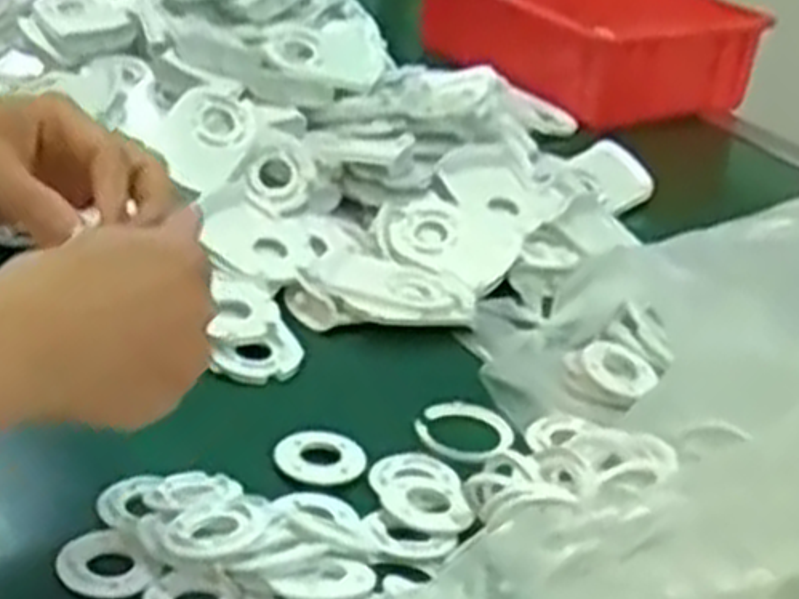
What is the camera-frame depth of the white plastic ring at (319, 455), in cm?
63.0
